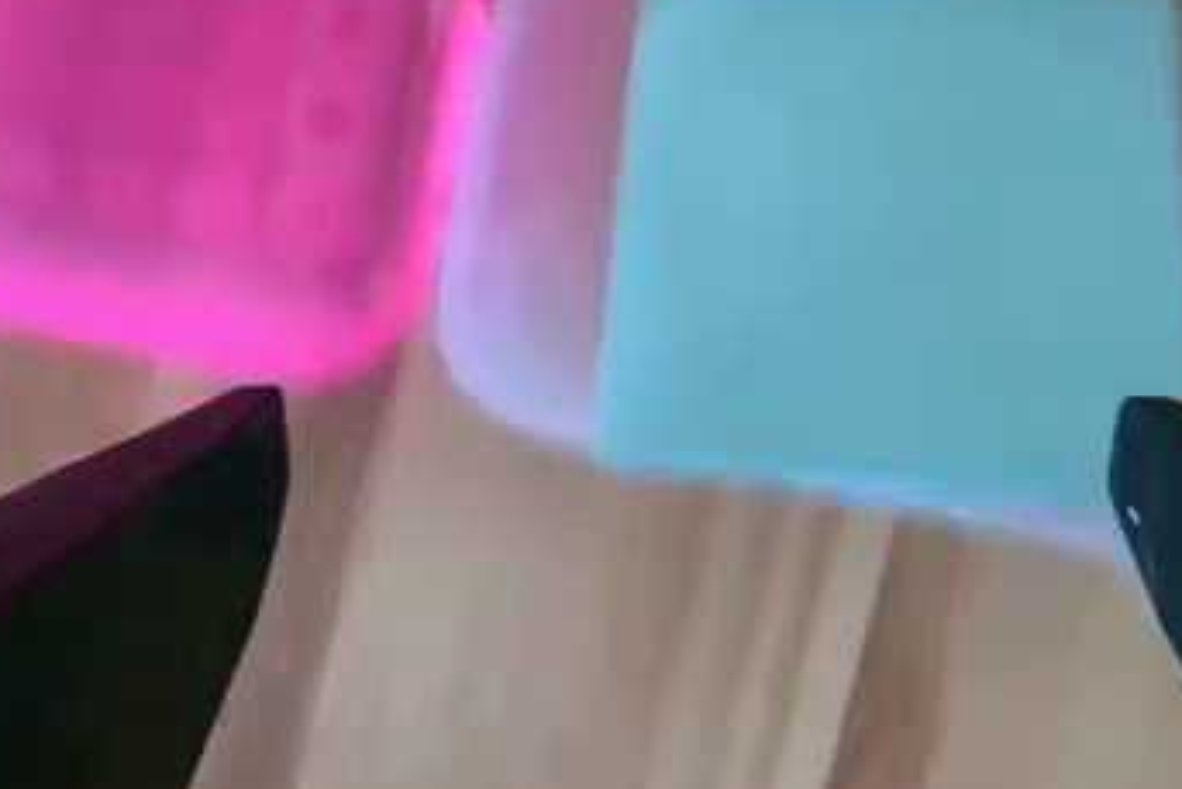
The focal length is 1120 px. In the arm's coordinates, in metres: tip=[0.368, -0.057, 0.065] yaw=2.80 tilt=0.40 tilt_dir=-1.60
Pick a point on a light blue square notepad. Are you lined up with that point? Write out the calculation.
Light blue square notepad: at (904, 298)
Where the gripper would land: (740, 414)
Offset right in the image ≈ 0.020 m
Offset up in the image ≈ 0.015 m
Image right, in the arm's axes = (cos(yaw), sin(yaw)) = (cos(2.80), sin(2.80)) = (-0.942, 0.335)
Image up, in the arm's axes = (-sin(yaw), cos(yaw)) = (-0.335, -0.942)
Move = offset right × image right + offset up × image up = 0.020 × (-0.942, 0.335) + 0.015 × (-0.335, -0.942) = (-0.024, -0.007) m
Target = tip + move = (0.368, -0.057) + (-0.024, -0.007) = (0.344, -0.064) m
Length of the move = √((-0.024)² + (-0.007)²) = 0.025 m
Lined up (within 0.02 m)? 0.025 ≥ 0.02, so no
